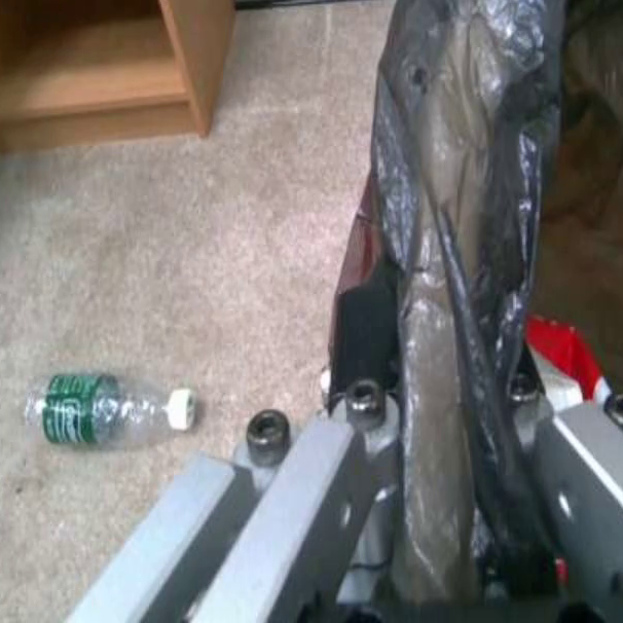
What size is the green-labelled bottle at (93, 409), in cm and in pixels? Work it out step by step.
True size ≈ 20.4 cm
Opposite edges: (26, 402), (196, 421)
Size in the image = sqrt((196 - 26)^2 + (421 - 402)^2) = 171 px
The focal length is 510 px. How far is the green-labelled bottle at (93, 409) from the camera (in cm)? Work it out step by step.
Depth = focal length * true size / size in the image = 510 * 20.4 / 171 = 60.8 cm
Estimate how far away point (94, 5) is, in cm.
100.7
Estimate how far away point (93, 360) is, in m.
0.66
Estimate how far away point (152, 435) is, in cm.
59.9
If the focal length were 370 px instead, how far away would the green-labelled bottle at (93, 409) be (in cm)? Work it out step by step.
Depth = focal length * true size / size in the image = 370 * 20.4 / 171 = 44.1 cm
